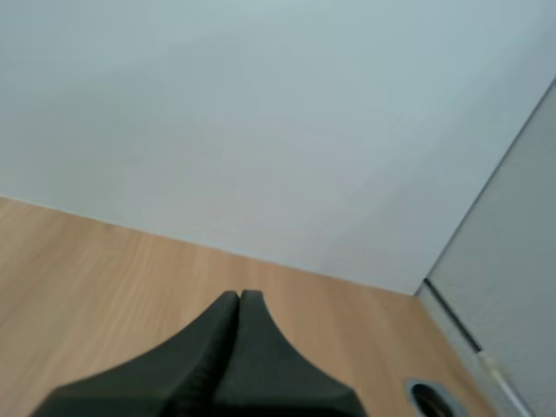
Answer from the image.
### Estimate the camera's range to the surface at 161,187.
483 millimetres

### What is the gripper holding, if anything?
The gripper isn't holding anything.

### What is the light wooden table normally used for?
It is normally used as a flat surface to put things on or work at.

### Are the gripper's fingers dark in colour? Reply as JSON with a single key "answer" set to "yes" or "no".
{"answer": "yes"}

